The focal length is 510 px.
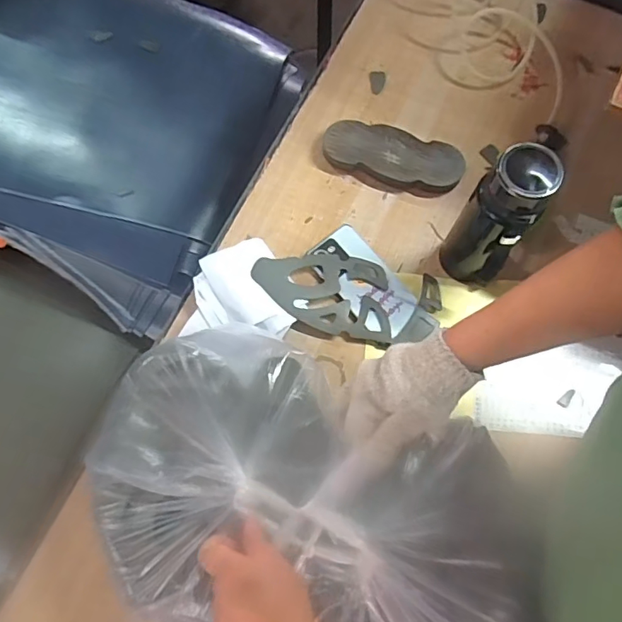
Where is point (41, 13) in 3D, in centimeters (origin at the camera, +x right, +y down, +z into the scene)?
(-60.6, -66.8, 113.7)

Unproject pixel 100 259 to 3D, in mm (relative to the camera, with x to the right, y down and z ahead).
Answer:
(-402, -98, 968)

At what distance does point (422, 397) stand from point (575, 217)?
1.554 ft

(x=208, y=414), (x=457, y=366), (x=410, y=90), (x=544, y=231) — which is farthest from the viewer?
(x=410, y=90)

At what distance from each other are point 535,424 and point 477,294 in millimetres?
185

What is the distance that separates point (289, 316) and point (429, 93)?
1.408 feet

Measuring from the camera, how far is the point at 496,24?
809 millimetres

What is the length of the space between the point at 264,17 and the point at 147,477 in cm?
187.0

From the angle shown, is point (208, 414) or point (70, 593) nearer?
point (208, 414)

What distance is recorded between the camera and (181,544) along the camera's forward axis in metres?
0.483

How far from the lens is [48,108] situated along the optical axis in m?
1.025

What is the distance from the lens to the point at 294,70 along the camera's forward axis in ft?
3.641

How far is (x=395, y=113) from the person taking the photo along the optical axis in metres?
0.785

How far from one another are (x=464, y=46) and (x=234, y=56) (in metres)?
0.500

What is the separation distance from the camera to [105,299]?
1.062 metres

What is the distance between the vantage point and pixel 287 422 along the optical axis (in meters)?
0.489

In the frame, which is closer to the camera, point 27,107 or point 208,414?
point 208,414

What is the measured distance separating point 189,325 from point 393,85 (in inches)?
19.32

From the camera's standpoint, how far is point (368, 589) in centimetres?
45.1

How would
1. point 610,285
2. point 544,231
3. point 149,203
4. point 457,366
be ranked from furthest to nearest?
point 149,203, point 544,231, point 457,366, point 610,285

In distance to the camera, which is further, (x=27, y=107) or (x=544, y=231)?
(x=27, y=107)

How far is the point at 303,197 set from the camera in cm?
73.6

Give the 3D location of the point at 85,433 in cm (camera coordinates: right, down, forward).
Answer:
(-46.0, 24.9, 103.2)
